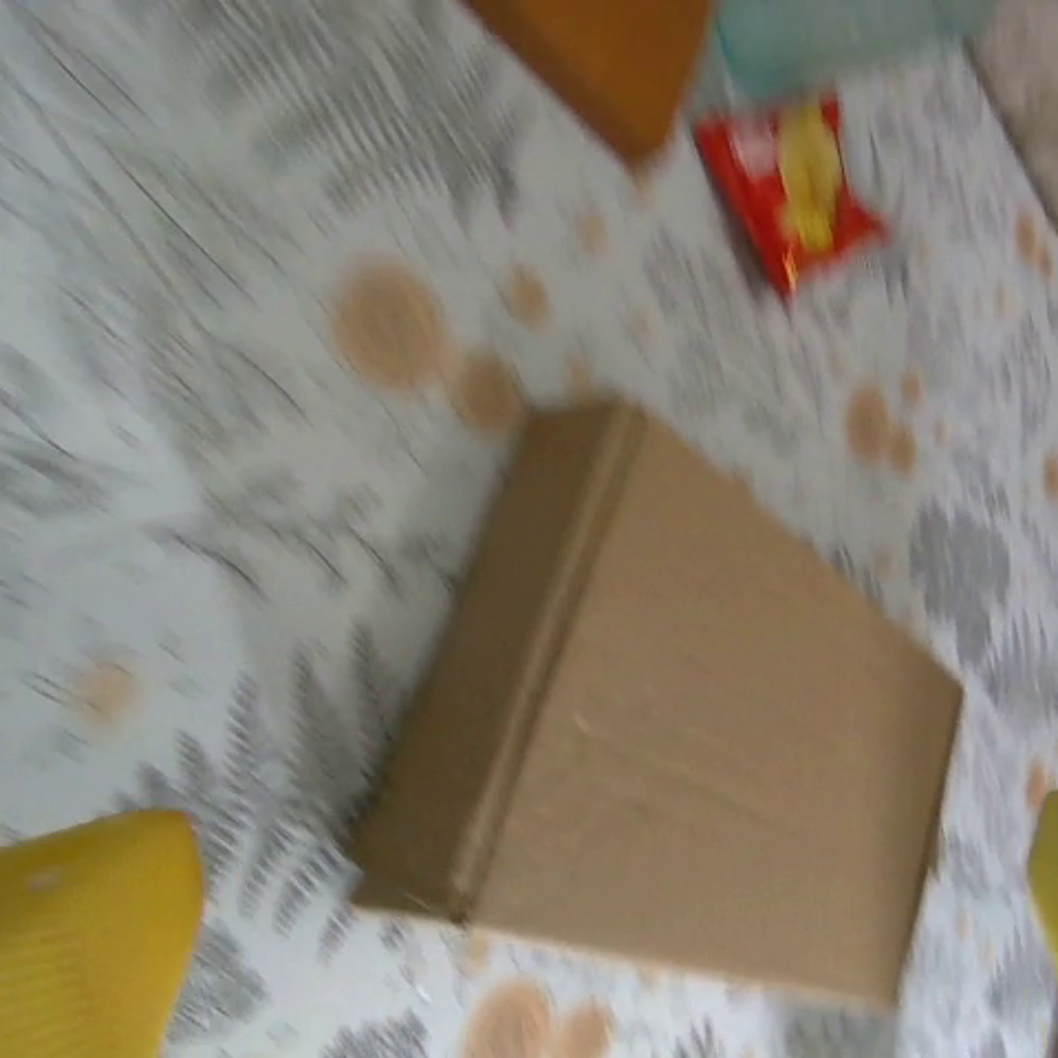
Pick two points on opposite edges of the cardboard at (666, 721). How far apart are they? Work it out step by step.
Actual span ≈ 15.8 cm
Endpoints: (621, 953), (716, 472)
Span in pixels = √((716 - 621)² + (953 - 472)²) = 490 px
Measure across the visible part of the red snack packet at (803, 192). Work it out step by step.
Actual span ≈ 7.6 cm
Endpoints: (760, 113), (839, 256)
Span in pixels = √((839 - 760)² + (256 - 113)²) = 163 px
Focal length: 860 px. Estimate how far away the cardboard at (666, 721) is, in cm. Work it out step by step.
Distance = focal length × actual span / span in pixels = 860 × 15.8 / 490 = 27.7 cm
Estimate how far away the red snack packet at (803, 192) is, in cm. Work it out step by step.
Distance = focal length × actual span / span in pixels = 860 × 7.6 / 163 = 40.1 cm
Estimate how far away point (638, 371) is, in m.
0.345
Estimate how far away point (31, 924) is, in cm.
6.9
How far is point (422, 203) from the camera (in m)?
0.275
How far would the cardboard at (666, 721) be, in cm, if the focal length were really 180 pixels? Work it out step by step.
Distance = focal length × actual span / span in pixels = 180 × 15.8 / 490 = 5.8 cm
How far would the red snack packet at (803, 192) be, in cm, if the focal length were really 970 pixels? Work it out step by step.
Distance = focal length × actual span / span in pixels = 970 × 7.6 / 163 = 45.2 cm
